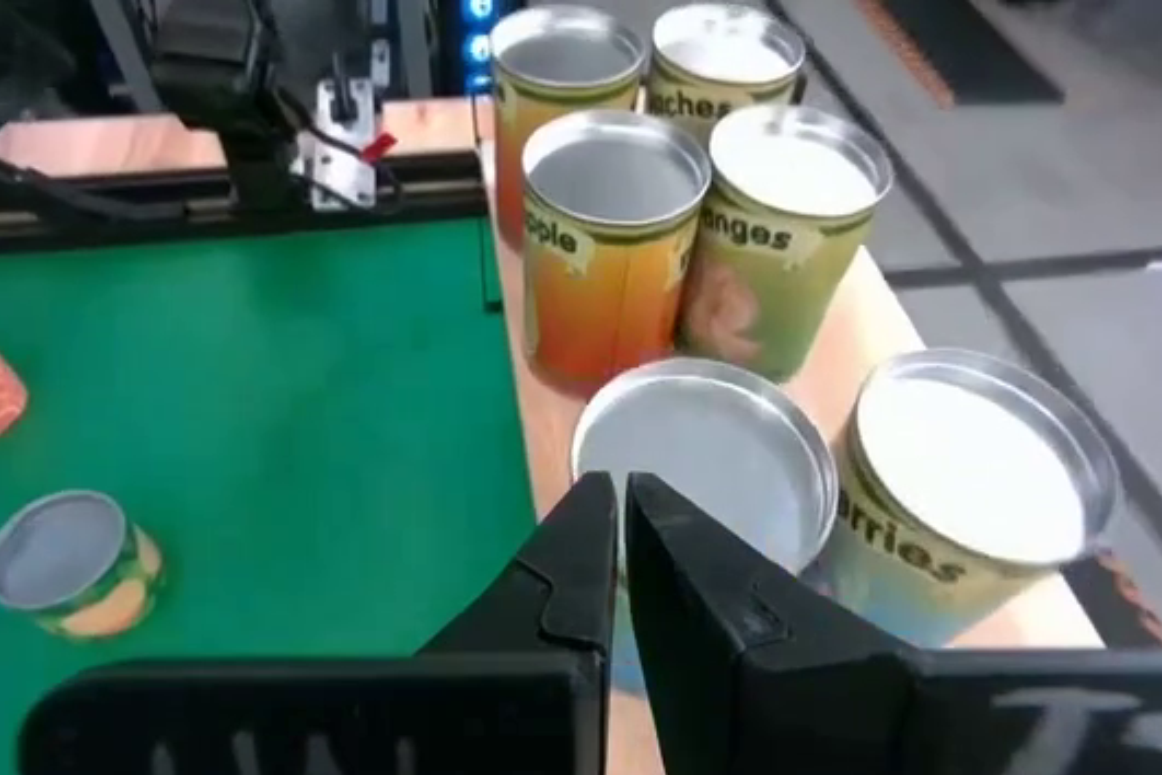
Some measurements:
Give me the range from the camera to the green-labelled can at x=71, y=570.
=> 350 millimeters
Determine whether the green-labelled can at x=71, y=570 is wider than 33 millimeters.
=> yes
